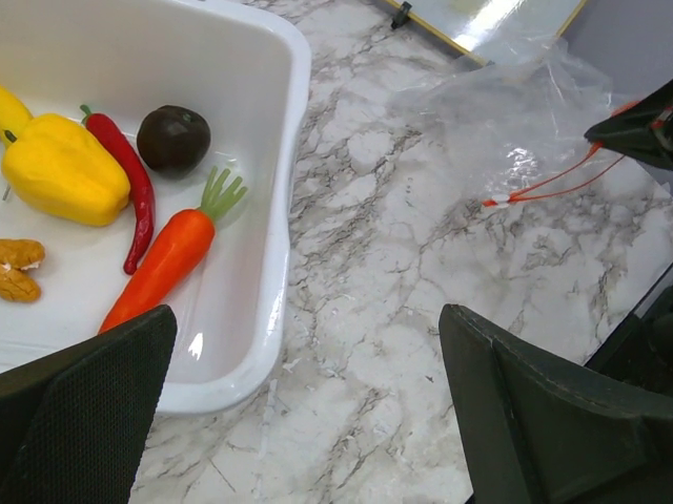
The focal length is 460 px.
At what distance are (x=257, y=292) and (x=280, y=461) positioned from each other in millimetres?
163

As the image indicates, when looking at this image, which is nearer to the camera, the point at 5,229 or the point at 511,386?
the point at 511,386

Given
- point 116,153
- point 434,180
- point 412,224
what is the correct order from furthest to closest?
point 434,180
point 412,224
point 116,153

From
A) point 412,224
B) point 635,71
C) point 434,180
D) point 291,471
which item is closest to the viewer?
point 291,471

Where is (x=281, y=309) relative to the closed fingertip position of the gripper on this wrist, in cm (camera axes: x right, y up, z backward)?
(-2.1, -1.1, -10.1)

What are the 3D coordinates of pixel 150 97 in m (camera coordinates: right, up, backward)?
(-0.172, 0.144, -0.420)

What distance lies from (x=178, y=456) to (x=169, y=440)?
0.013m

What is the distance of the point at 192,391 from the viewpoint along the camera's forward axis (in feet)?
0.706

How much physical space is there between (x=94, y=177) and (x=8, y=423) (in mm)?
332

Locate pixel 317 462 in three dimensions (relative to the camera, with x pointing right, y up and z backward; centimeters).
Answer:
(-1.5, -16.5, -35.4)

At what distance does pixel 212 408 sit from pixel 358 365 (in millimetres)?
205

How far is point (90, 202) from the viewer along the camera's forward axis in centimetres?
35.4

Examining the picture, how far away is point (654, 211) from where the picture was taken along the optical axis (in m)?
0.637

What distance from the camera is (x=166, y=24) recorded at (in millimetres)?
361

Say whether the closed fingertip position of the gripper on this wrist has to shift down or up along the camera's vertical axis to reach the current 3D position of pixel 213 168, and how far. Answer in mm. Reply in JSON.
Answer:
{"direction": "up", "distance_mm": 96}

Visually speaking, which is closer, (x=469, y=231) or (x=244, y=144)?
(x=244, y=144)

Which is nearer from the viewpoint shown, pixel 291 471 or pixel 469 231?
pixel 291 471

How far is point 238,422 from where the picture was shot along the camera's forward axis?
0.351m

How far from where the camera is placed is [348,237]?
1.527 feet

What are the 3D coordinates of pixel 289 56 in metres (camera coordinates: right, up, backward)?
(-0.037, 0.154, -0.358)

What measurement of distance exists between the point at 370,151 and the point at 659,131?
0.911 feet

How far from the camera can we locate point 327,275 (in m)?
0.438

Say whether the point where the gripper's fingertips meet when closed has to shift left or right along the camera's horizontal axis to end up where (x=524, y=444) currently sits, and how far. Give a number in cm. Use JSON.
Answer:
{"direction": "right", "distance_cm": 4.7}

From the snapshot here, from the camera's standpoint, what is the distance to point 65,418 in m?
0.085

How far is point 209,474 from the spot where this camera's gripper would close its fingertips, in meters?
0.244

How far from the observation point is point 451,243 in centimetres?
50.3

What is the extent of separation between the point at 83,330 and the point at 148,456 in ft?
0.358
